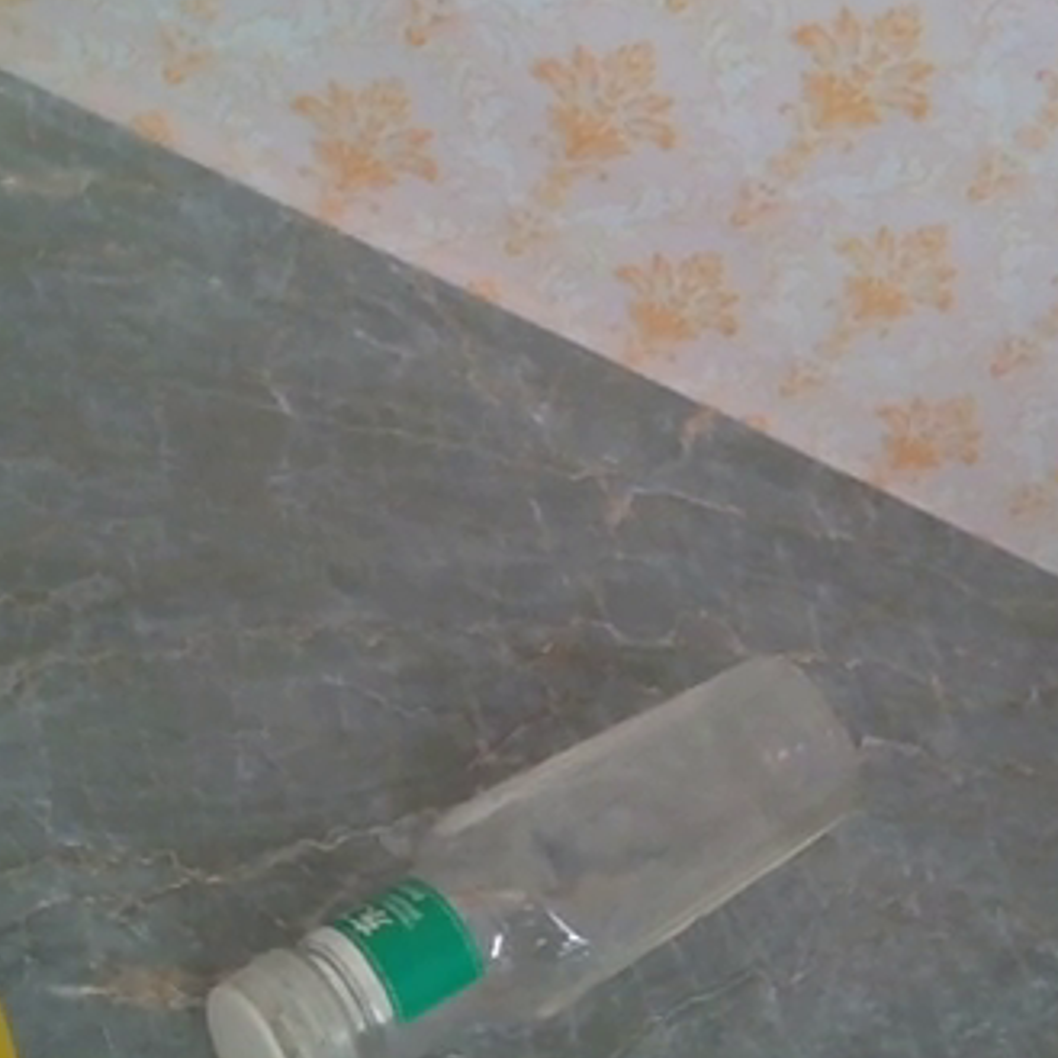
The estimated width of the green label is 24 mm.
Along the camera's viewing axis, the white-capped bottle at [574, 866] is 336 mm out.
